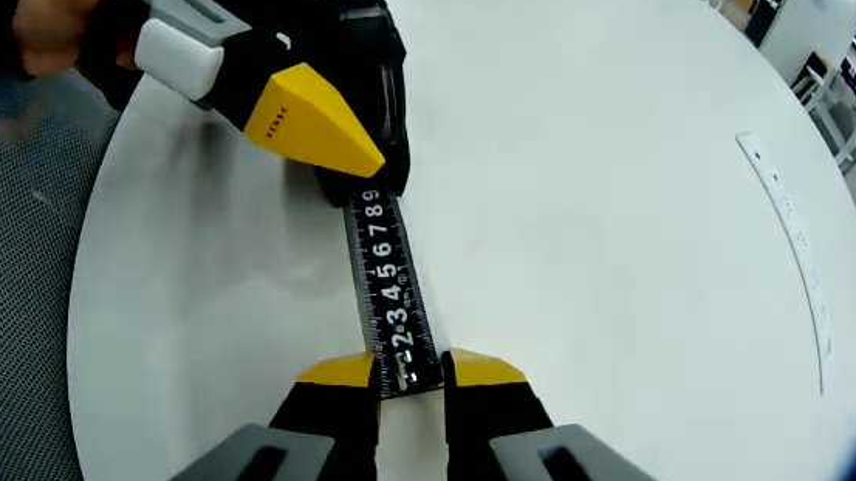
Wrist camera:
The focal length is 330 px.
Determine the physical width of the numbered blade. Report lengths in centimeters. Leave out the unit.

2.2

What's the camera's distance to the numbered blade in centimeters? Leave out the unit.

11.2

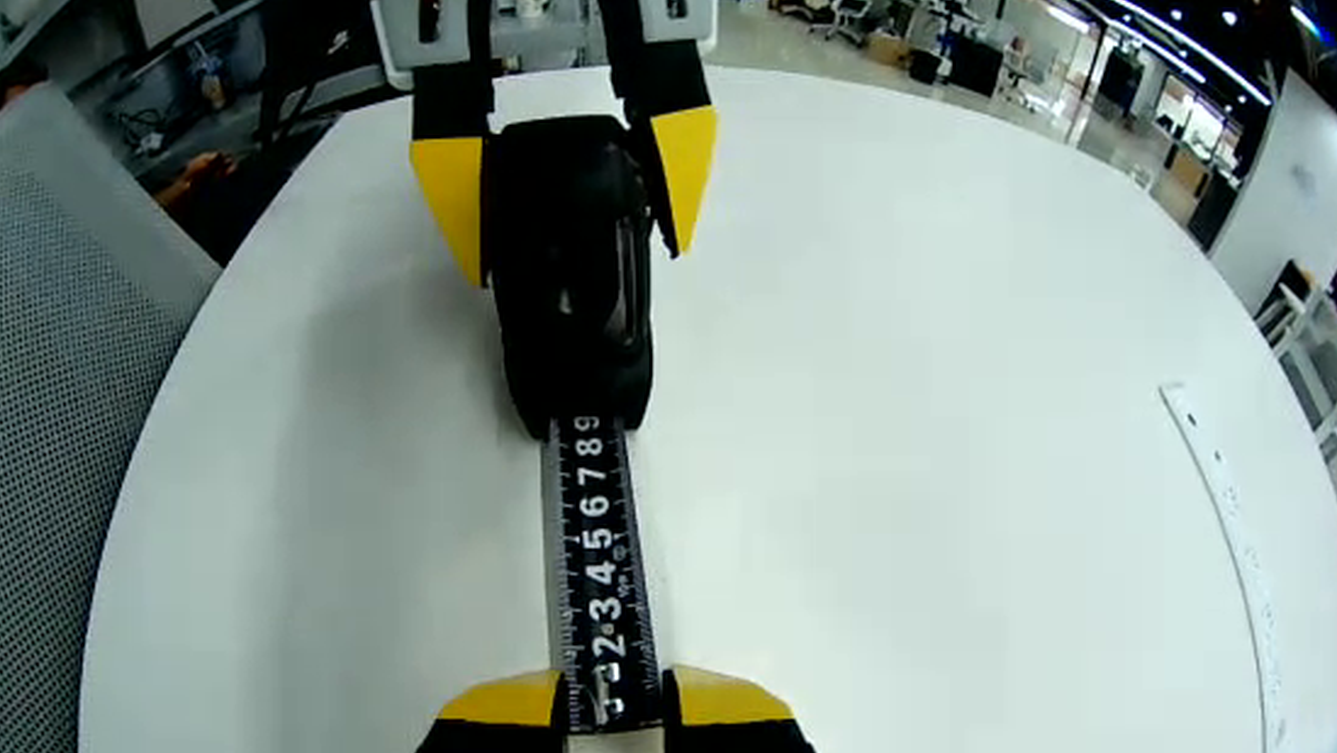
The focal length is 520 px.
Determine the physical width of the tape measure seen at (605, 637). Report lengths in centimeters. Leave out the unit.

2.3

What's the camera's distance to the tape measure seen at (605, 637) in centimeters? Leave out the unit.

12.0

